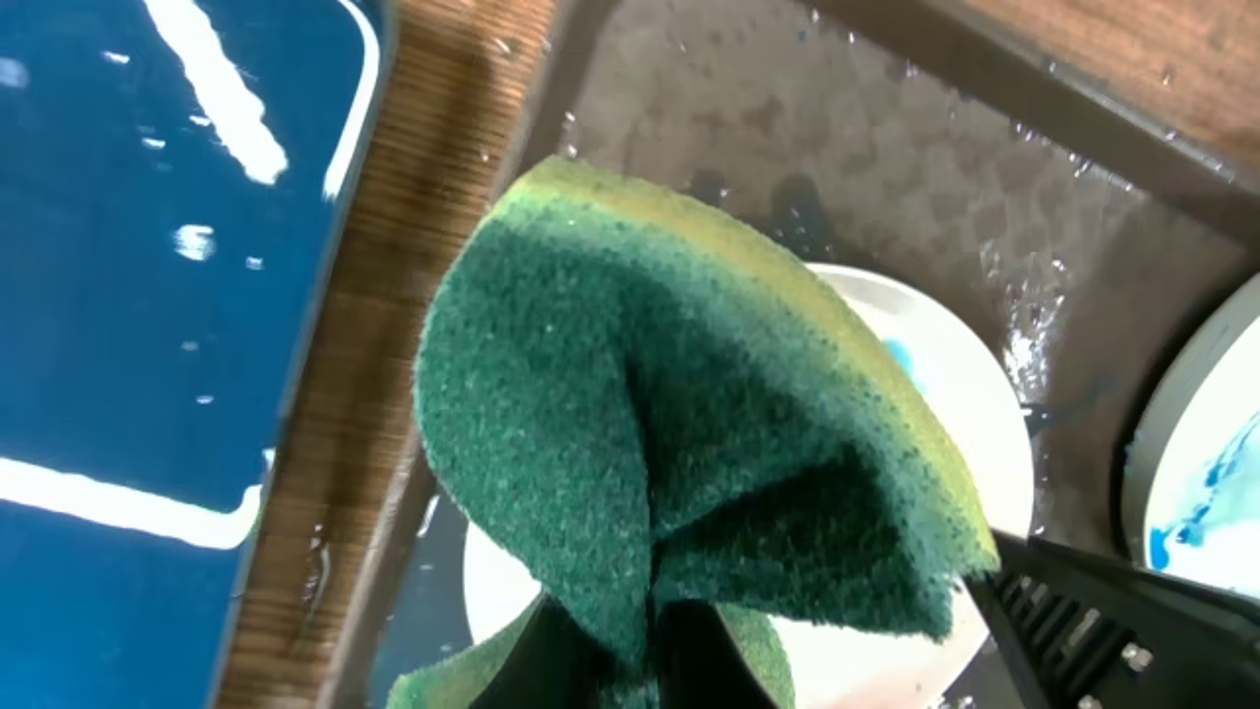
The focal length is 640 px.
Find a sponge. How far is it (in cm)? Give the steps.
Pixel: (690, 444)
Edges: (477, 233), (881, 631)
Size in the image = √((881 − 477)² + (631 − 233)²) = 567 px
Real size ≈ 6.6 cm
Depth = focal length × real size ÷ size in the image = 640 × 6.6 ÷ 567 = 7.4 cm
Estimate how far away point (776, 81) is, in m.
0.183
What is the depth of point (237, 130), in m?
0.162
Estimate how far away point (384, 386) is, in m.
0.187
